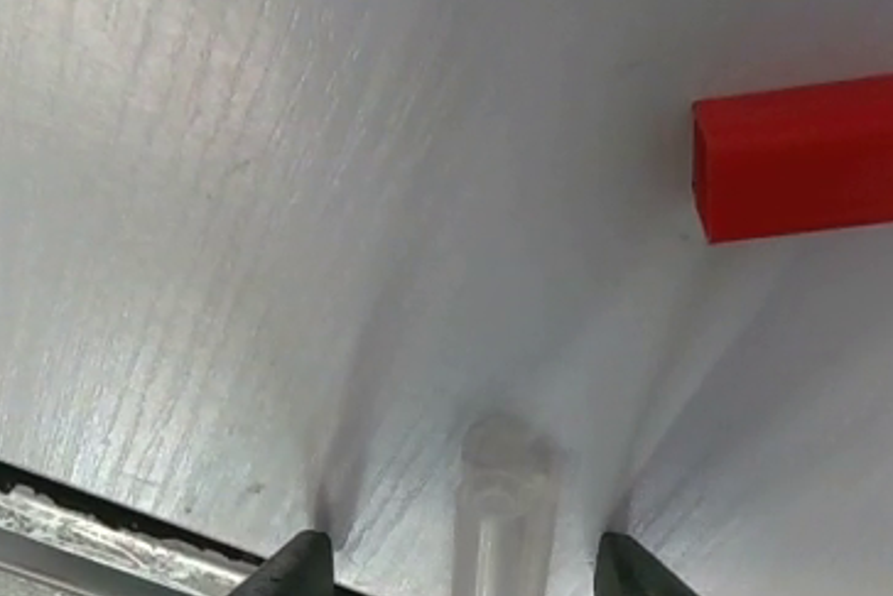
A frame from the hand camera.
Compared with the jaws, is the red cap located at 835,153 on the left or the right? -> Right
